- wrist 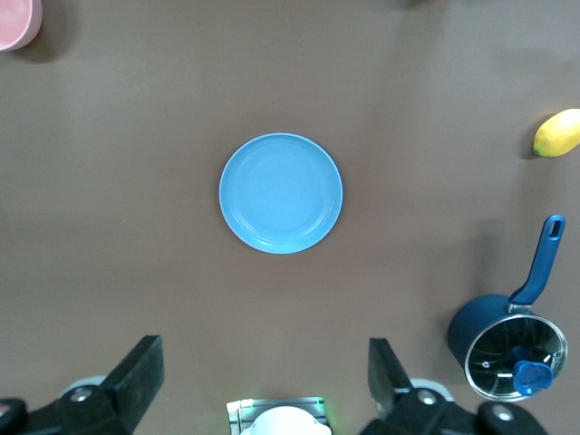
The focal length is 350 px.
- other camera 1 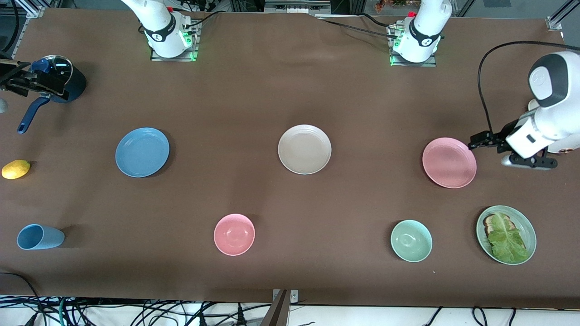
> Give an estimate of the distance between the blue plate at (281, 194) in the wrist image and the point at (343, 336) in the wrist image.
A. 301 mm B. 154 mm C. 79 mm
A
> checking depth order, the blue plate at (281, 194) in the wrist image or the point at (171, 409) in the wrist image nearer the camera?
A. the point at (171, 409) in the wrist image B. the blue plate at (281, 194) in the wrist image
B
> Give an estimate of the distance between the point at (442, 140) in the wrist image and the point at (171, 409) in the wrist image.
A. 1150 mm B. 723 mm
B
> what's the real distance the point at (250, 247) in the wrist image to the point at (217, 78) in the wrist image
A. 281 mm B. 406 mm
A
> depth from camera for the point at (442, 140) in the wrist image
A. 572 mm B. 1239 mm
A
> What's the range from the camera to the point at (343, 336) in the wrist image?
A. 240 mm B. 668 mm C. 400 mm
B
